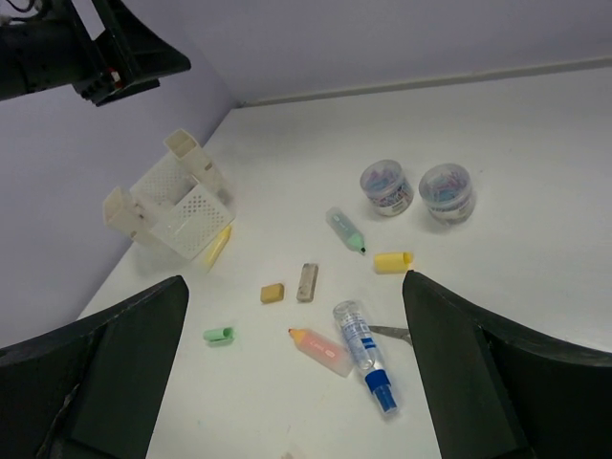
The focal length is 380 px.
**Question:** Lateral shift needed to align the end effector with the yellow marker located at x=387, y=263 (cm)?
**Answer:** 10.3 to the right

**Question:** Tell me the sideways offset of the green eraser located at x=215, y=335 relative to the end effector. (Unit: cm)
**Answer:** 12.5 to the left

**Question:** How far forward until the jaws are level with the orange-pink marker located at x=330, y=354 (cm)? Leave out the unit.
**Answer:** 9.3

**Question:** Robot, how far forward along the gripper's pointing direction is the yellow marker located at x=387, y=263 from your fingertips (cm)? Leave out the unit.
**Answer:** 18.6

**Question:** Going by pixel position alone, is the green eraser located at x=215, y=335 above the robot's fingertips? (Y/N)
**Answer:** N

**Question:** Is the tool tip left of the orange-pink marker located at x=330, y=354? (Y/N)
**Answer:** Y

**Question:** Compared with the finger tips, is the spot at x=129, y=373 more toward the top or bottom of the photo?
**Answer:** bottom

